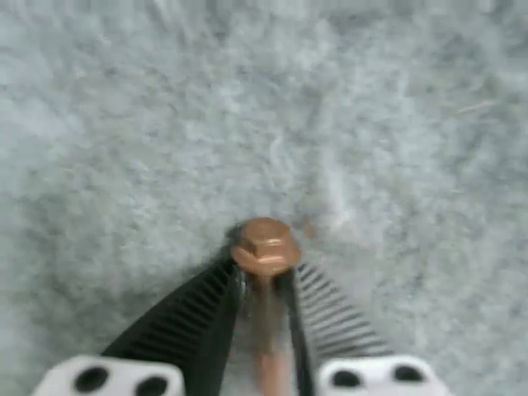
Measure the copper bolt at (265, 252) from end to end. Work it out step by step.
Actual size ≈ 1.9 cm
Endpoints: (253, 275), (283, 222)
Size in the image = √((283 − 253)² + (275 − 222)²) = 61 px
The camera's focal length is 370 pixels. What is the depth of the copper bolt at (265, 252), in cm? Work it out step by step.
Depth = focal length × actual size / size in the image = 370 × 1.9 / 61 = 11.5 cm
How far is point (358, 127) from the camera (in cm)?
10.8
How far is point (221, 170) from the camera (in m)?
0.113
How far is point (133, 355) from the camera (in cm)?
8.2
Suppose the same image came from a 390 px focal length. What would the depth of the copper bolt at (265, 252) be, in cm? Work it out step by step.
Depth = focal length × actual size / size in the image = 390 × 1.9 / 61 = 12.1 cm
